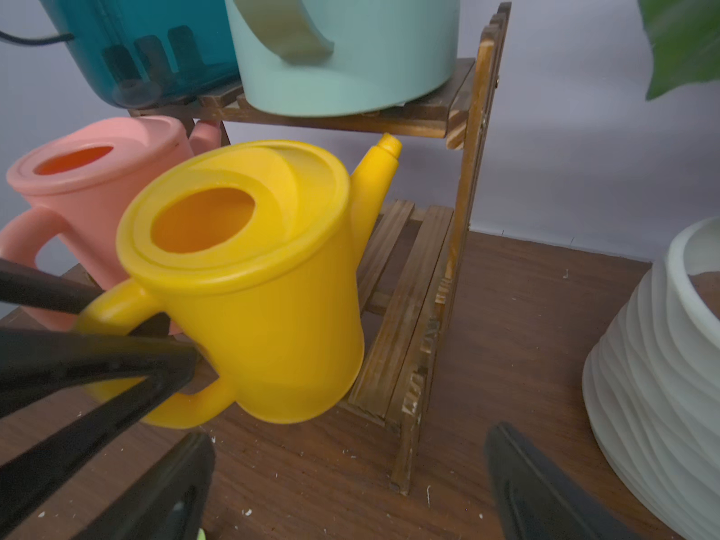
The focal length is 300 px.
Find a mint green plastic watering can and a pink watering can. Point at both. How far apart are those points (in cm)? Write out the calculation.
Mint green plastic watering can: at (329, 57), depth: about 12.6 cm
Pink watering can: at (80, 178), depth: about 16.3 cm
Gap across the image: about 14.0 cm
Depth gap = 16.3 - 12.6 = 3.7 cm
Total distance = sqrt(gap across the image^2 + depth gap^2) = sqrt(14.0^2 + 3.7^2) = 14.5 cm
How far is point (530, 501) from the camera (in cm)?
7.3
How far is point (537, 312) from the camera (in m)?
0.38
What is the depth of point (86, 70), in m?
0.20
